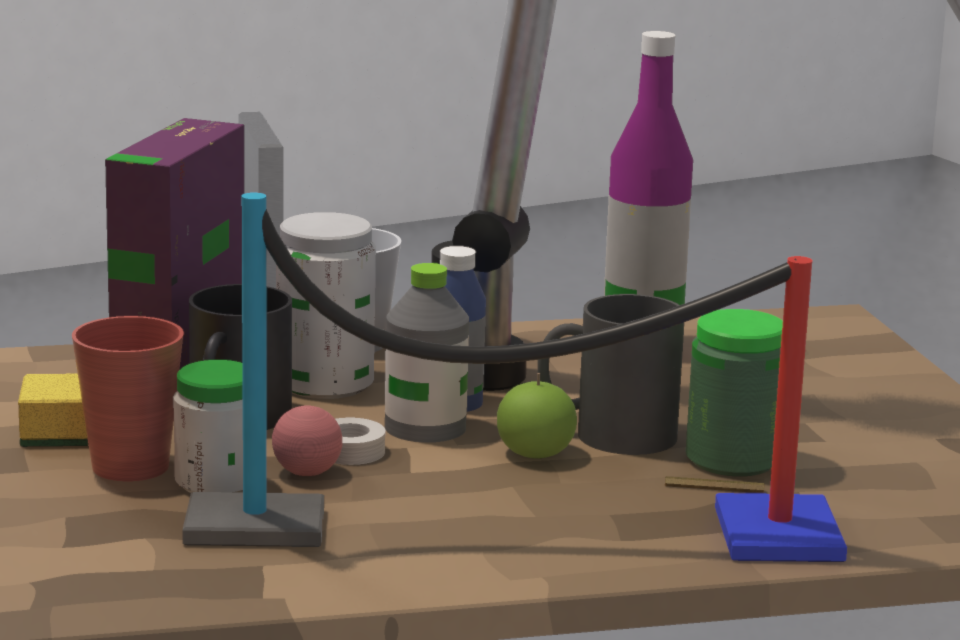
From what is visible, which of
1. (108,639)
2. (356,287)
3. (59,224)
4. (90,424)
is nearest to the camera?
(108,639)

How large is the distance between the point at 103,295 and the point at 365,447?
283.6 cm

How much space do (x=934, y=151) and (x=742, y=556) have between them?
14.279ft

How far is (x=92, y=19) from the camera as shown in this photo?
467.4cm

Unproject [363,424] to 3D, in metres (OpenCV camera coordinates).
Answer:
(-0.097, 0.087, 1.910)

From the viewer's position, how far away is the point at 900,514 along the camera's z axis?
1.811 metres

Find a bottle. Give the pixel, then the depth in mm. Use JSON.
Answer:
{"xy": [650, 187], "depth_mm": 2081}

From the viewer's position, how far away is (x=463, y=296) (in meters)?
1.966

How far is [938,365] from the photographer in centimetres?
437.2

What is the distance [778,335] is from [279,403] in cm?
42.6

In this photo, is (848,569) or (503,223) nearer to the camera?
(848,569)

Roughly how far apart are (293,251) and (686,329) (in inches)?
17.41

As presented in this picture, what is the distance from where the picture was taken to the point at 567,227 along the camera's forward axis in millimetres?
5187

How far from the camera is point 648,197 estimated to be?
2084 mm

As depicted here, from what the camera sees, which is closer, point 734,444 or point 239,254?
point 734,444

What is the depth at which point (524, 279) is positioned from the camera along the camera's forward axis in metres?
4.809

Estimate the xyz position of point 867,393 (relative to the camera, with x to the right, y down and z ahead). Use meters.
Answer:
(0.350, 0.066, 2.071)

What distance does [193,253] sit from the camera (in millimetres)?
2002
